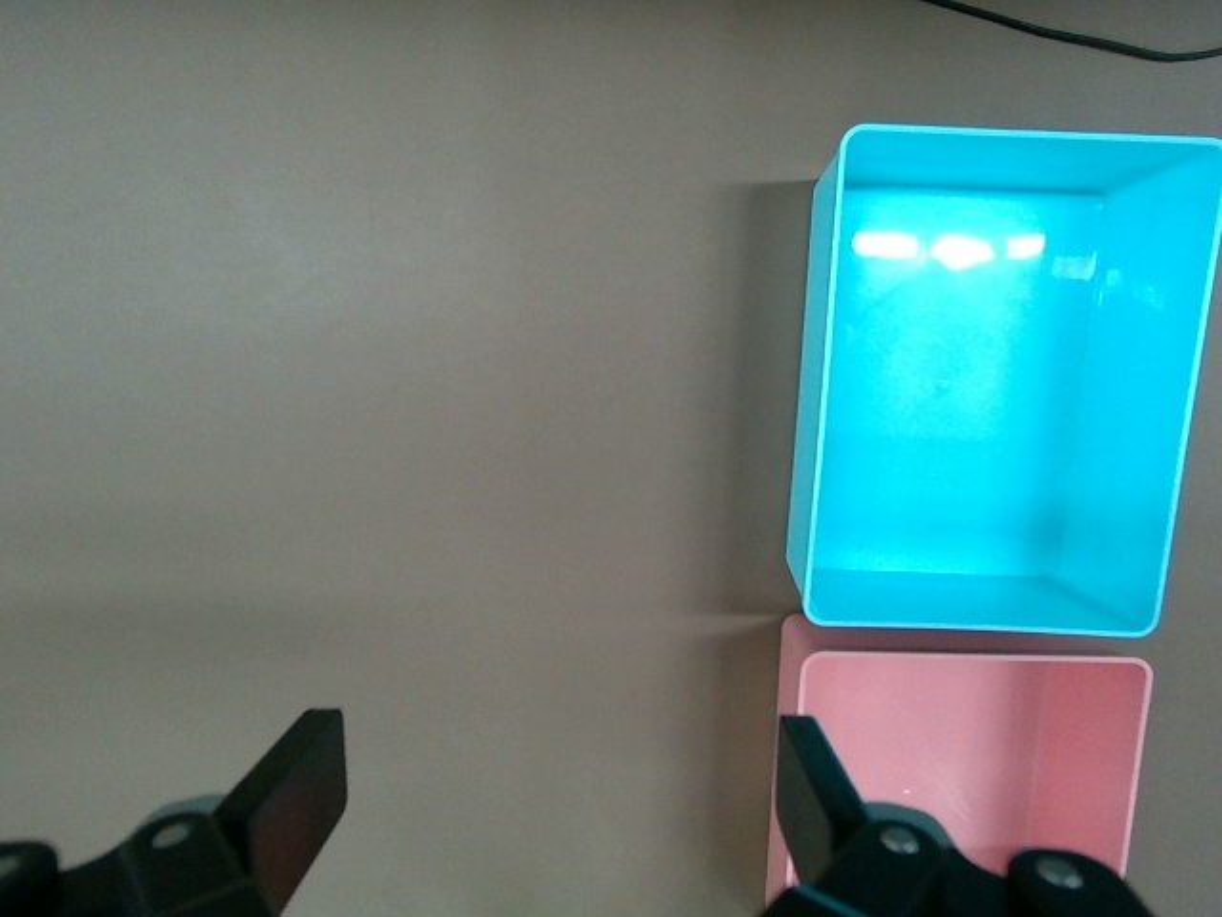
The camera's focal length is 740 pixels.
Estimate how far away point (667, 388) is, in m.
0.570
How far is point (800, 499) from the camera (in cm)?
53.1
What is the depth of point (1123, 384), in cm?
52.5
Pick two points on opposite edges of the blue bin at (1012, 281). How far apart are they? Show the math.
Physical size ≈ 32.4 cm
Edges: (985, 627), (1022, 133)
Size in pixels = √((1022 − 985)² + (627 − 133)²) = 495 px
